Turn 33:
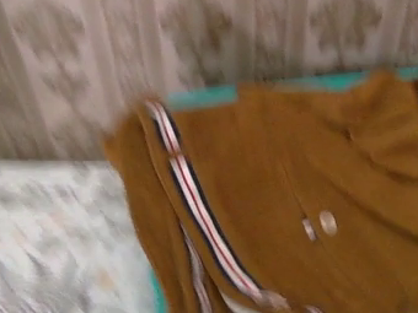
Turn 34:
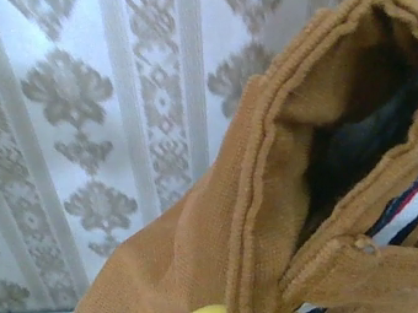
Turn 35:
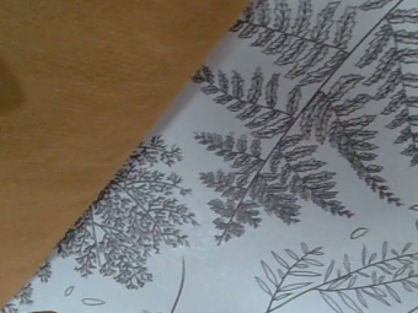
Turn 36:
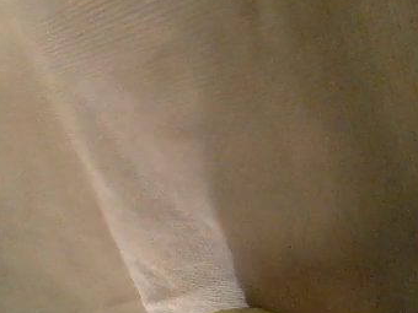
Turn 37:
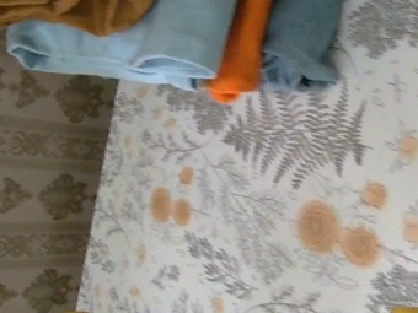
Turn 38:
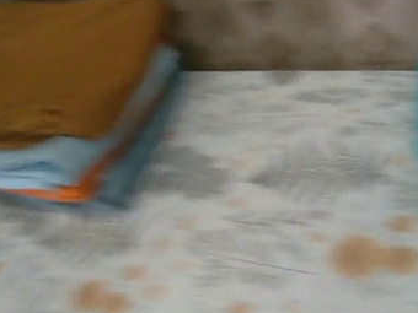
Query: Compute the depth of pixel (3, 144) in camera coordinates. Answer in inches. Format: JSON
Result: {"answer_in": 23.7}
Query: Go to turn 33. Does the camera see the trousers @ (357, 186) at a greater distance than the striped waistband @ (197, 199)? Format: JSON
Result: {"answer": true}
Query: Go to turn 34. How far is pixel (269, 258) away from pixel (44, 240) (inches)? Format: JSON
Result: {"answer_in": 17.8}
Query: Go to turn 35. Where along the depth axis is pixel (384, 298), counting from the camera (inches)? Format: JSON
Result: {"answer_in": 5.1}
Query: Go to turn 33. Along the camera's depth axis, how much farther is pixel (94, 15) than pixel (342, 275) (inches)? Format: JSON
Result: {"answer_in": 3.2}
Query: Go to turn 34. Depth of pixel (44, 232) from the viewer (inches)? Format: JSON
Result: {"answer_in": 19.0}
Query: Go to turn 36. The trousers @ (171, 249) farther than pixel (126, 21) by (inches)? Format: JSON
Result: {"answer_in": 0.9}
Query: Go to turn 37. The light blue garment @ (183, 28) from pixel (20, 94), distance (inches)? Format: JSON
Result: {"answer_in": 15.2}
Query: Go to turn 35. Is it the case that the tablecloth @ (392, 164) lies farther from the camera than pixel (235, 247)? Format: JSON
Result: {"answer": false}
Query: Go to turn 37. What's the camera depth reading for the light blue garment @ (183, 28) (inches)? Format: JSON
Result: {"answer_in": 12.3}
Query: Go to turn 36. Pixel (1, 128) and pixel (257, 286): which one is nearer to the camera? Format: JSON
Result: {"answer": "pixel (257, 286)"}
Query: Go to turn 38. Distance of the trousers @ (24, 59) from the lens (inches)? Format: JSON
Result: {"answer_in": 25.5}
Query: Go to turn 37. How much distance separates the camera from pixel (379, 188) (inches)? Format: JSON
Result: {"answer_in": 13.4}
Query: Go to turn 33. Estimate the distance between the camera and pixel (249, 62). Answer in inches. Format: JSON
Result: {"answer_in": 18.9}
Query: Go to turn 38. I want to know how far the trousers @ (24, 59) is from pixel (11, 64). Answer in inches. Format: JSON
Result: {"answer_in": 0.7}
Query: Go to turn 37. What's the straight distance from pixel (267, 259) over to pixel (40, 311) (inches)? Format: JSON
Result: {"answer_in": 17.1}
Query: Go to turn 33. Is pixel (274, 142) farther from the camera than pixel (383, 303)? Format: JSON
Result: {"answer": true}
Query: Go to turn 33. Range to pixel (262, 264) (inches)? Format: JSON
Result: {"answer_in": 13.8}
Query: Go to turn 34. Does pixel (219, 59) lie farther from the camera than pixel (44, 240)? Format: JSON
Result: {"answer": false}
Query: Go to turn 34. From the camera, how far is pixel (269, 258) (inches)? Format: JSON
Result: {"answer_in": 3.1}
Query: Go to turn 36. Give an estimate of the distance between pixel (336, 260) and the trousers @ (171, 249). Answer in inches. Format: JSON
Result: {"answer_in": 1.8}
